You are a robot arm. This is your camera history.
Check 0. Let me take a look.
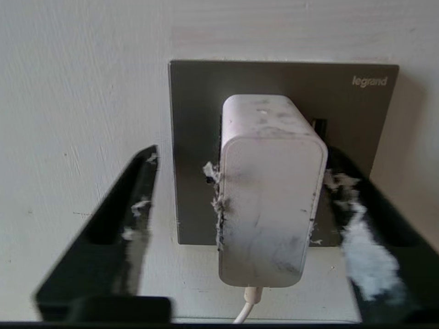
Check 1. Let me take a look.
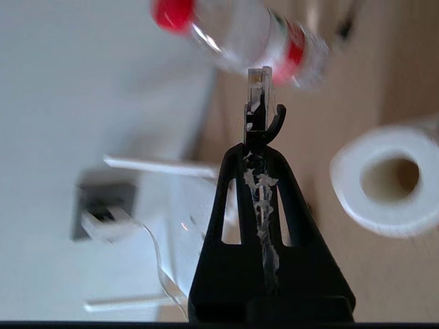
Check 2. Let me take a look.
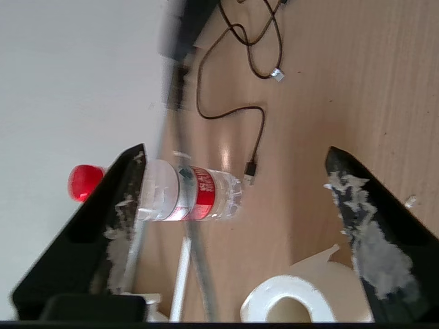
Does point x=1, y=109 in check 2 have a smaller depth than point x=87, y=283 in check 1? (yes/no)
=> yes
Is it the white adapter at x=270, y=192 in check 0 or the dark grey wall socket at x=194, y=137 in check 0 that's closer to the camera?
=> the white adapter
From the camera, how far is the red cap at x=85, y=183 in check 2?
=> about 24.9cm
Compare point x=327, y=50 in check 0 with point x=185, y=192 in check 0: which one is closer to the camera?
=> point x=327, y=50 in check 0
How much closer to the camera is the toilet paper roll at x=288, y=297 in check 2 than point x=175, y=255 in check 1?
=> 28.9cm
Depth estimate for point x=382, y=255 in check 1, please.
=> about 31.4cm
